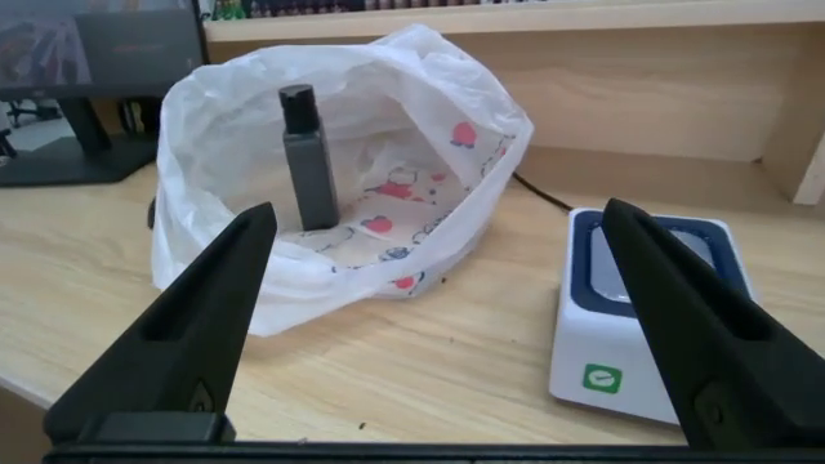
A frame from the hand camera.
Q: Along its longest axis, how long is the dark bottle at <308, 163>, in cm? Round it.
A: 13 cm
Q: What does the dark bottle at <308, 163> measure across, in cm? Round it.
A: 4 cm
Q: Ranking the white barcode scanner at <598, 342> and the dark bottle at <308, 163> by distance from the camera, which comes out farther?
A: The dark bottle
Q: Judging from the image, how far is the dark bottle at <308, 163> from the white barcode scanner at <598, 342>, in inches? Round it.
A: 11 in
